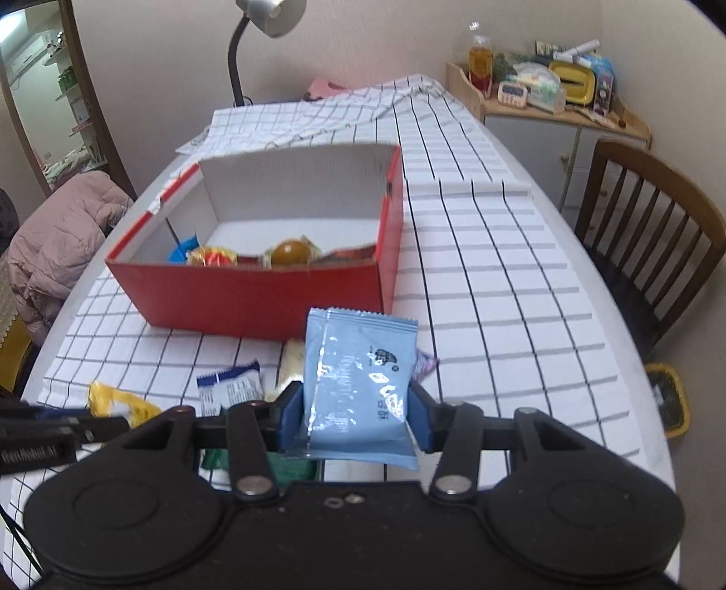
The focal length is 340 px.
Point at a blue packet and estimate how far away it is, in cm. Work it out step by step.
Position in the image: (359, 355)
Edge pixels: (303, 383), (407, 392)
Size in the image = √((407 - 303)² + (392 - 383)²) = 104 px
Physical size ≈ 4.1 cm
Distance from the camera = focal length × physical size / size in the image = 340 × 4.1 / 104 = 13.4 cm
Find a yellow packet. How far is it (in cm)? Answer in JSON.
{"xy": [104, 398], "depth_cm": 16.7}
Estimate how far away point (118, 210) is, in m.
0.925
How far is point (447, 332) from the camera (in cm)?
31.3
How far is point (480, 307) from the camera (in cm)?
32.7
